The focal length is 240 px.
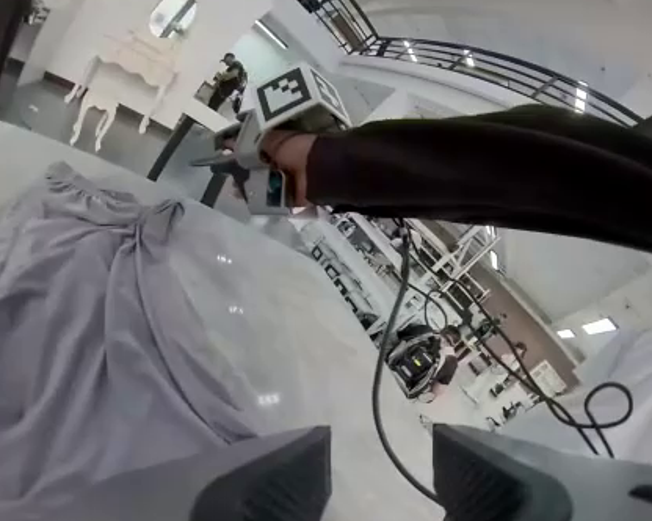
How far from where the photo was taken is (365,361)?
0.427 meters

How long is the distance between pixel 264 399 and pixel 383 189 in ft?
0.798

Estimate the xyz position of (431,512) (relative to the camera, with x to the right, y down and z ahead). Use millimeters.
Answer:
(127, 341, 186)

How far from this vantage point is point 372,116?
3.034 m

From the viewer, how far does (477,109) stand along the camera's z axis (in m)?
2.027

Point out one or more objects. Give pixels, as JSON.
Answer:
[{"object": "black cable", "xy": [376, 382]}, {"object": "pants", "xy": [69, 336]}]

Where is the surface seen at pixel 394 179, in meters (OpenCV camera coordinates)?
(0.052, -0.066, 0.184)

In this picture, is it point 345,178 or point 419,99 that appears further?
point 419,99

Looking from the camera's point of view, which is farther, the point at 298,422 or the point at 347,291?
the point at 347,291

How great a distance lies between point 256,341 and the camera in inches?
11.92

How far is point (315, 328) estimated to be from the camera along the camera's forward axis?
41.5 cm

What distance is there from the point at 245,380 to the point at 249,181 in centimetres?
22.1

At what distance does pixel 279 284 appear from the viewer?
458mm

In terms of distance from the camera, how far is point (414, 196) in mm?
180

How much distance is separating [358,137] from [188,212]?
0.371 metres

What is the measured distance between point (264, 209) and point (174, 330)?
0.526 ft

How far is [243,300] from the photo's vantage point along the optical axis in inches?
13.97
